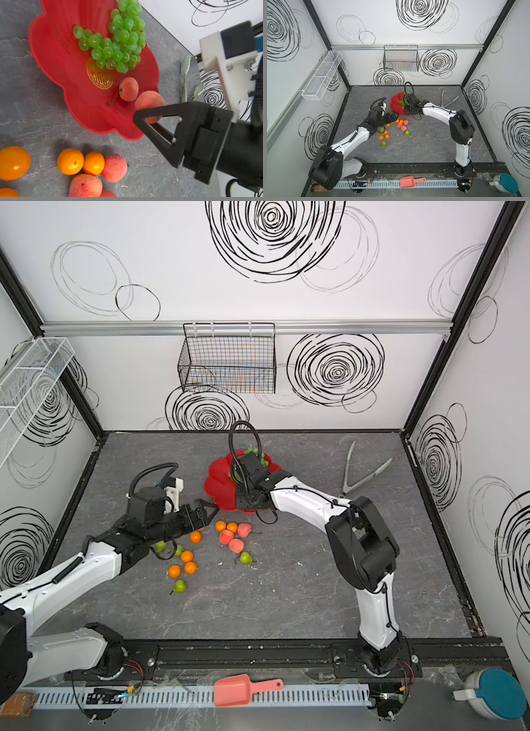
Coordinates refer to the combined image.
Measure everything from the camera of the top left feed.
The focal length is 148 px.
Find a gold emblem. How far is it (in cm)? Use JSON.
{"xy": [99, 76], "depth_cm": 27.8}
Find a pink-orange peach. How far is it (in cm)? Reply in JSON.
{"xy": [148, 98], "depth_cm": 19.6}
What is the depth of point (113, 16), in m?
0.27
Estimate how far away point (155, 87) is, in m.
0.32
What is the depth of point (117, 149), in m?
0.28
